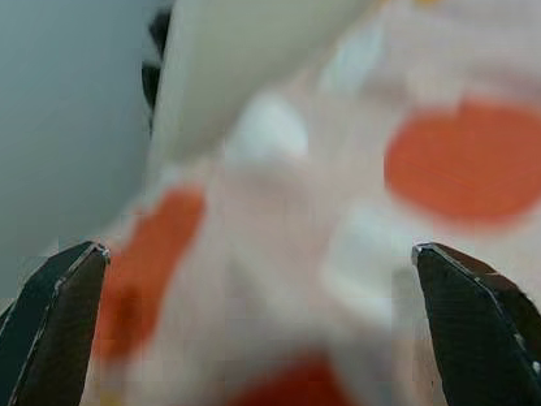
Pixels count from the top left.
### For this photo, is the spot at pixel (x=531, y=319) or the spot at pixel (x=347, y=85) closer to the camera? Answer in a sentence.
Of the spot at pixel (x=347, y=85) and the spot at pixel (x=531, y=319), the one nearer the lens is the spot at pixel (x=531, y=319).

### how much further is the spot at pixel (x=427, y=72) than the spot at pixel (x=78, y=312) from the cam
Answer in a sentence.
From the camera, the spot at pixel (x=427, y=72) is more distant than the spot at pixel (x=78, y=312) by 10.5 cm.

### Camera distance of the spot at pixel (x=531, y=68)? Answer in a sentence.
The distance from the camera to the spot at pixel (x=531, y=68) comes out to 18.8 cm.

### What is the distance between the camera and the spot at pixel (x=34, y=371)? Answer in a sentence.
The spot at pixel (x=34, y=371) has a depth from the camera of 7.2 cm.

### Give the 3D distance separating the spot at pixel (x=531, y=319) and the spot at pixel (x=531, y=68). Answer in a sentence.
The distance separating the spot at pixel (x=531, y=319) and the spot at pixel (x=531, y=68) is roughly 13.2 cm.

### Using depth, how far is the spot at pixel (x=398, y=211) from the spot at pixel (x=427, y=72)? Answer in a sentence.
The distance of the spot at pixel (x=398, y=211) from the spot at pixel (x=427, y=72) is about 7.5 cm.

